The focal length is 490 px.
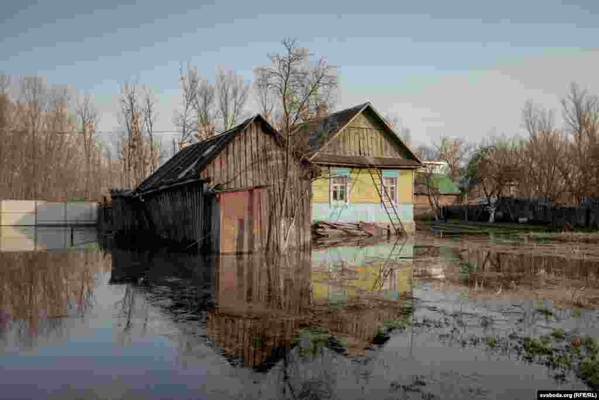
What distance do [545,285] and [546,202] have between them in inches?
1209

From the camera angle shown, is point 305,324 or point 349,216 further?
point 349,216

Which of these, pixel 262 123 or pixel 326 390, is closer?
pixel 326 390

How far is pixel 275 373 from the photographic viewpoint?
527 cm

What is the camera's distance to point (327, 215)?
2598 cm

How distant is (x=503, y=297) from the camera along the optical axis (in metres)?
9.51

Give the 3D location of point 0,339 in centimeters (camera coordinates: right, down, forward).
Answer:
(-398, 186, 658)

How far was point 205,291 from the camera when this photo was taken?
32.7ft

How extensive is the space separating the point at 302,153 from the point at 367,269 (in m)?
7.15

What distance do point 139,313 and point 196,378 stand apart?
11.1 feet

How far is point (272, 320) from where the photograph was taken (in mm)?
7562

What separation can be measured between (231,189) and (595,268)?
10.9 m

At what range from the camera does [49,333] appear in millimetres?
6938

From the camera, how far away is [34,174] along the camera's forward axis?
161ft

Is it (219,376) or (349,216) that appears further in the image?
(349,216)

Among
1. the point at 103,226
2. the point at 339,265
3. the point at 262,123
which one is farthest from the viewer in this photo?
the point at 103,226

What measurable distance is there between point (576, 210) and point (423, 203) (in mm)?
24599

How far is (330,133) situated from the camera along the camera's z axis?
26.8m

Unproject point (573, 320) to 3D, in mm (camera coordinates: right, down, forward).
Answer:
(4243, 1856, 7660)

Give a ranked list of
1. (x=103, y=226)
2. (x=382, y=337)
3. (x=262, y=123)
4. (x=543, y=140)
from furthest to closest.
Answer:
(x=543, y=140) → (x=103, y=226) → (x=262, y=123) → (x=382, y=337)

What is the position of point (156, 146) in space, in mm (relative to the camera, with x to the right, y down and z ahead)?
(-14271, -5370, 49375)

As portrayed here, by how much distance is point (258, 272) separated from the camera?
12.7 m

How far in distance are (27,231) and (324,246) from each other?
2139 centimetres
